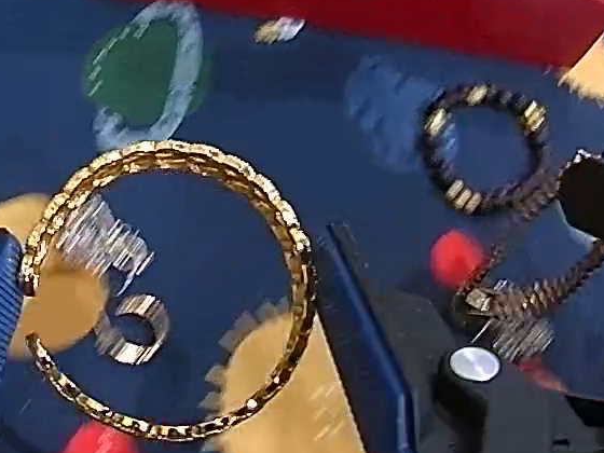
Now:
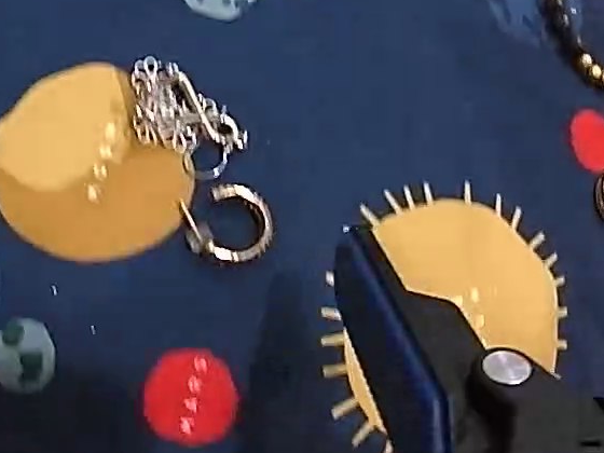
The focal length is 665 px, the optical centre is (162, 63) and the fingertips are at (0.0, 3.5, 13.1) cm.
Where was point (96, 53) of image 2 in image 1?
[31, 186]
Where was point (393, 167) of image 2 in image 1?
[273, 280]
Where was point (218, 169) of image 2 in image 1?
[124, 287]
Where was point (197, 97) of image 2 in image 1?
[113, 224]
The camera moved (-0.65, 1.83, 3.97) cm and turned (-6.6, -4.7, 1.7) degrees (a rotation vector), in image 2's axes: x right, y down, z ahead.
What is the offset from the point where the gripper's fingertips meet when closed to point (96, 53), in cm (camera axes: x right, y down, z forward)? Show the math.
Match in image 1: (31, 186)
Lens distortion: too large to triangulate
Depth by eye ≈ 16.2 cm
Right of the camera = (x - centre x) × depth / focal length = (96 - 162) × 16.2 / 665 = -1.6 cm
Down from the camera = (y - centre y) × depth / focal length = (53 - 63) × 16.2 / 665 = -0.2 cm
Offset = (right, down, depth) - fingertips = (-1.6, -0.2, 16.2) - (0.0, 3.5, 13.1) = (-1.6, -3.7, 3.1) cm
Would the fingertips close on that exact spot? no
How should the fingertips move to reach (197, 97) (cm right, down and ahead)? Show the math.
Match in image 1: (113, 224)
Lens distortion: too large to triangulate
Depth by eye ≈ 15.9 cm
Right of the camera = (x - centre x) × depth / focal length = (197 - 162) × 15.9 / 665 = 0.8 cm
Down from the camera = (y - centre y) × depth / focal length = (97 - 63) × 15.9 / 665 = 0.8 cm
Offset = (right, down, depth) - fingertips = (0.8, 0.8, 15.9) - (0.0, 3.5, 13.1) = (0.8, -2.7, 2.8) cm
Would the fingertips close on that exact spot? no
